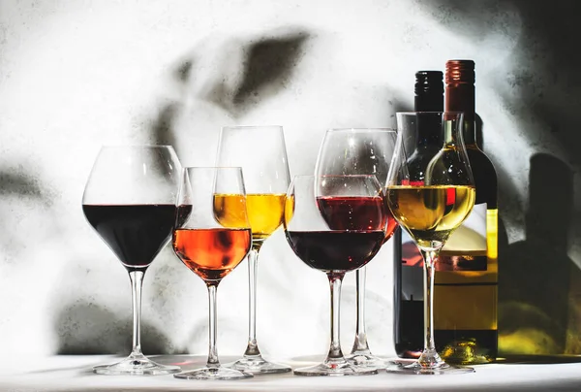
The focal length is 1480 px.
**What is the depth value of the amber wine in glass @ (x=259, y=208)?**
4.8 feet

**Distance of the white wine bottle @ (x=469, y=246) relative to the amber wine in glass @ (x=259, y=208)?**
0.7 feet

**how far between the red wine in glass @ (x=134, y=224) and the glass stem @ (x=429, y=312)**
0.9 feet

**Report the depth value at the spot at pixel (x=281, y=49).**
5.2 feet

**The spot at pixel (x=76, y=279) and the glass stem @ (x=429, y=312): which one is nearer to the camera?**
The glass stem @ (x=429, y=312)

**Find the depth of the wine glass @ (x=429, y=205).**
4.4 feet

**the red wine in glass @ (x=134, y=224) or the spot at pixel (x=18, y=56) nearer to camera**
The red wine in glass @ (x=134, y=224)

